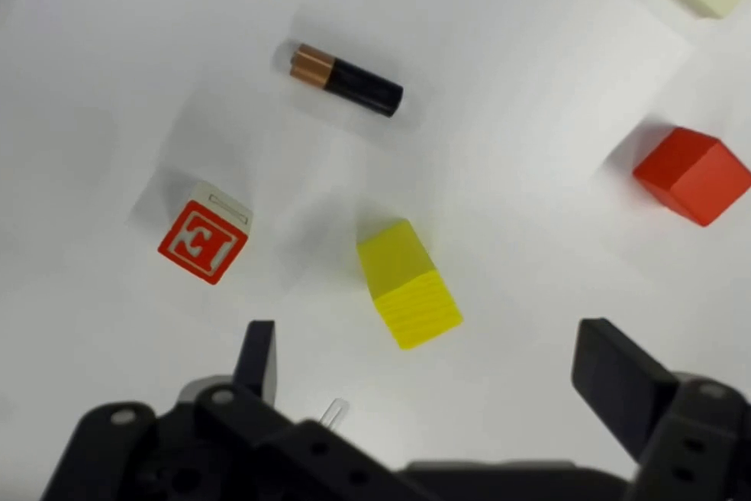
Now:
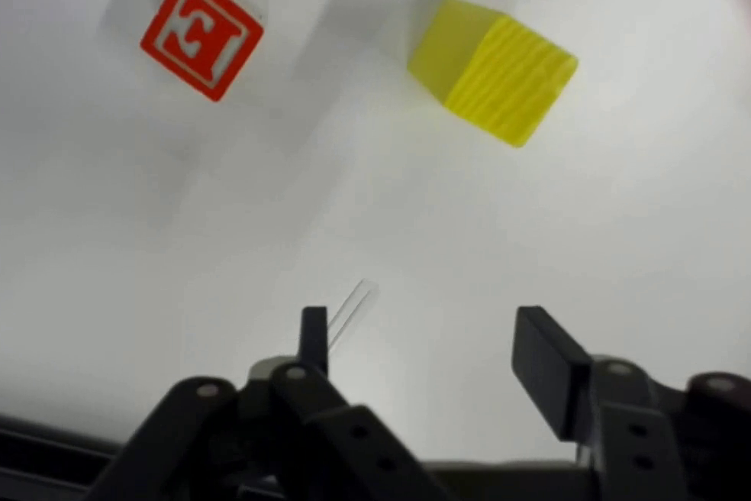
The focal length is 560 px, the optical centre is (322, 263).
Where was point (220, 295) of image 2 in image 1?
hidden
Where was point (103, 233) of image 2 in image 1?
[124, 368]
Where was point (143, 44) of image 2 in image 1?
[159, 249]
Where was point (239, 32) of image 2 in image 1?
[230, 239]
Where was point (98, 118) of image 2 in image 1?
[123, 285]
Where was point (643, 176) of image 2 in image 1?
[556, 312]
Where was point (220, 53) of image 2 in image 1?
[216, 253]
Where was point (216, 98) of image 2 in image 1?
[213, 282]
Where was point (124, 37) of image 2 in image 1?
[147, 225]
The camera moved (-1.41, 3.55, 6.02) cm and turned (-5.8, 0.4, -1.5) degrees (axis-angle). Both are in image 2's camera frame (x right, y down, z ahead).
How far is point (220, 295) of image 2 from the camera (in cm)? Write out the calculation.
Match in image 1: hidden, so can't triangulate
Depth by eye ≈ 25.5 cm
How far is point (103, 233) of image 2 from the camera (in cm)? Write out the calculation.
Match in image 1: (124, 368)
Lens distortion: small
With the camera's turn undone = (124, 368) rotated by (5.8, -0.4, 1.5) degrees = (120, 305)
Parallax in y = 305 - 233 = 72 px
Pixels from centre = 305 - 263 = 42 px
Depth = (focal length · move down - pixels from centre · move ahead) / parallax = (560 · 3.55 - 42 · 6.02) / 72 = (1988 - 252.84) / 72 = 1735.16 / 72 = 24.1 cm
